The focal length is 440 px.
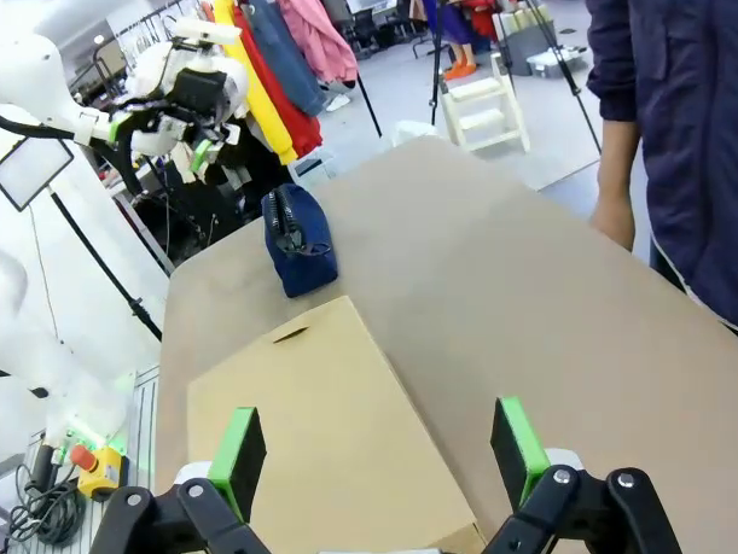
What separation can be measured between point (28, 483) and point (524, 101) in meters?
3.619

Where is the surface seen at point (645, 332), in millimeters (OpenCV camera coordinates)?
(261, 51, 354)

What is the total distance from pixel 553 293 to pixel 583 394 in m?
0.127

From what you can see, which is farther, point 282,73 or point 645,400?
point 282,73

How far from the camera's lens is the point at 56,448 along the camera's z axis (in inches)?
22.53

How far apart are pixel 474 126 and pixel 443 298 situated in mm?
2358

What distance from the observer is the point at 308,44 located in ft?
5.462

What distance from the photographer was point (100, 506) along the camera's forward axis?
20.51 inches

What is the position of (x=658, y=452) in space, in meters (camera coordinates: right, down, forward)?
(0.225, 0.135, 0.268)

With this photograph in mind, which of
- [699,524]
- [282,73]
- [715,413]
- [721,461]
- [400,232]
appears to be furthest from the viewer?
[282,73]

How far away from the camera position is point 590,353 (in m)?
0.360

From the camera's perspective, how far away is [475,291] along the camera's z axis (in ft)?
1.536

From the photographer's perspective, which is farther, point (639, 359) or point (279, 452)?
point (639, 359)

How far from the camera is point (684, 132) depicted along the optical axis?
0.315m

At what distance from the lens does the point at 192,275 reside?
0.681 meters

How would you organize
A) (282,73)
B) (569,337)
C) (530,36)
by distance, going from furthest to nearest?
(530,36), (282,73), (569,337)

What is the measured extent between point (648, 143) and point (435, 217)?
0.304 m

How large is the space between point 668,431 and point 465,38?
13.414ft

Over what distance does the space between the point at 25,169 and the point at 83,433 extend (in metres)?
0.575

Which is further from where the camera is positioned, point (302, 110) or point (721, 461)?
point (302, 110)

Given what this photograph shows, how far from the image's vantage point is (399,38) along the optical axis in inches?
241.56

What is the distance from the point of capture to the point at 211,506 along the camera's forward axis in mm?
87

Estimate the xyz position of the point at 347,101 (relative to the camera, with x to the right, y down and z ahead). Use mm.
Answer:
(-225, -1811, 4290)
